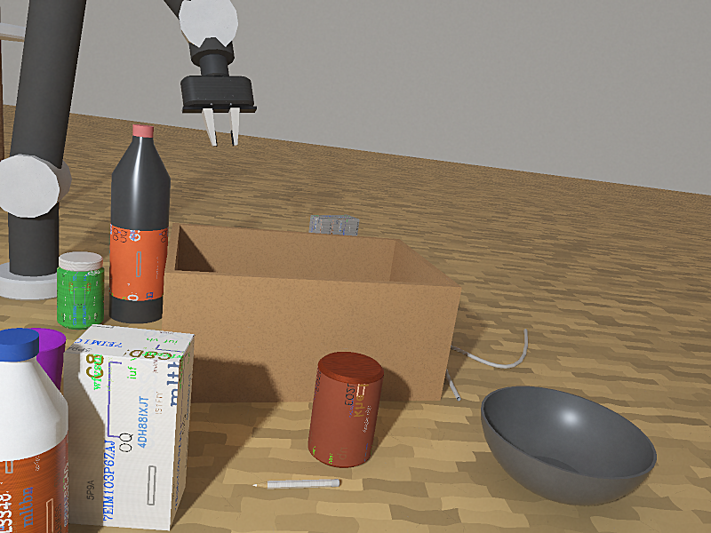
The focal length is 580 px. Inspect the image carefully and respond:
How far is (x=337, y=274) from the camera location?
1.00 metres

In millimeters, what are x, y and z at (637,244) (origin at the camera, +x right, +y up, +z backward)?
(1120, 86, -2313)

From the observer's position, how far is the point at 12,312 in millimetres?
921

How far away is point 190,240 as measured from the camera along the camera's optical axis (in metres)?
0.92

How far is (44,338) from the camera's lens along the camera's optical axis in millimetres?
643

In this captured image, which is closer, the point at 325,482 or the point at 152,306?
the point at 325,482

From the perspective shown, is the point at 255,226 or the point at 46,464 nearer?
the point at 46,464

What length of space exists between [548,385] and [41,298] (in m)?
0.85

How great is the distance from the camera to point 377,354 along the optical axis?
2.555 ft

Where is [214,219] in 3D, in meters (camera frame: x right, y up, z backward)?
(-0.421, 0.139, -1.741)

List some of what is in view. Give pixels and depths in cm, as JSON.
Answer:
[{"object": "bottle", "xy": [139, 231], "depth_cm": 90.0}, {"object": "box", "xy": [127, 425], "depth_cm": 48.9}, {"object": "bowl", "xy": [565, 445], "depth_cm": 72.5}]

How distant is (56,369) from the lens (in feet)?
2.01

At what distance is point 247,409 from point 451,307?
0.977 ft

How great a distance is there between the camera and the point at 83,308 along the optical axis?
2.884ft

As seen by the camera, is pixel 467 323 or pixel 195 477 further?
pixel 467 323

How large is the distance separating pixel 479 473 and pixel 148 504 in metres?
0.36

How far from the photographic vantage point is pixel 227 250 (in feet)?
3.08

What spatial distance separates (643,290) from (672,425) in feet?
2.75
